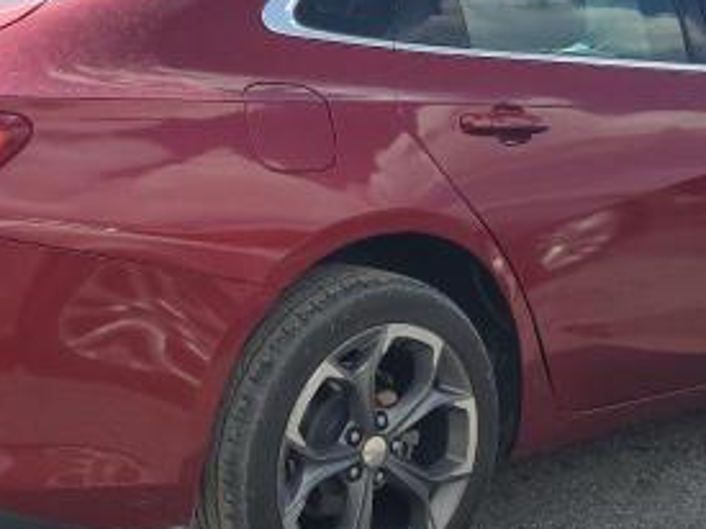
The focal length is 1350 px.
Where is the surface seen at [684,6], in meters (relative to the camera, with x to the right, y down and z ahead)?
(0.90, -0.70, 3.67)

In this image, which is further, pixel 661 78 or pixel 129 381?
pixel 661 78

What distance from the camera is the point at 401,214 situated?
2.84 meters

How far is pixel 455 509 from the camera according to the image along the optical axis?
305cm

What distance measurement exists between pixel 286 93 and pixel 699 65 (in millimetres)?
1415

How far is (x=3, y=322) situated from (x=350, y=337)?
0.73 m

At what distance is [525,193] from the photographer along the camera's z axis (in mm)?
3099

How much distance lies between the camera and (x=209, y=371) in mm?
2598

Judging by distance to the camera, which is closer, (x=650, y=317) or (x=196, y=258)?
(x=196, y=258)

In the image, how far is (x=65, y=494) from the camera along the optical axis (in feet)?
8.19

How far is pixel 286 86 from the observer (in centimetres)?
273

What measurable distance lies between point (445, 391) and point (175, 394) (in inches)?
27.5

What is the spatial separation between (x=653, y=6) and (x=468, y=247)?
1031 mm

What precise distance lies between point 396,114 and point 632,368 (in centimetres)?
103

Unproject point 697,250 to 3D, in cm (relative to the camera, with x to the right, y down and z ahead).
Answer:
(90, -4, 353)

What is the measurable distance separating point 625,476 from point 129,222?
77.0 inches

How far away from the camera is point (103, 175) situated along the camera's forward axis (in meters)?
2.45

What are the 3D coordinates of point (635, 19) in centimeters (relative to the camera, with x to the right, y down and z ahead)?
(74, -64, 354)

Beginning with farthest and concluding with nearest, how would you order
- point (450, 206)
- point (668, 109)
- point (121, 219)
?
point (668, 109) → point (450, 206) → point (121, 219)

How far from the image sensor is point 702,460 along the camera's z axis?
400cm

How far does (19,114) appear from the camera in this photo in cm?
240

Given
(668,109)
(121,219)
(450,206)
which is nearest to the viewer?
(121,219)

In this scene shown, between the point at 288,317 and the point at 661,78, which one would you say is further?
the point at 661,78
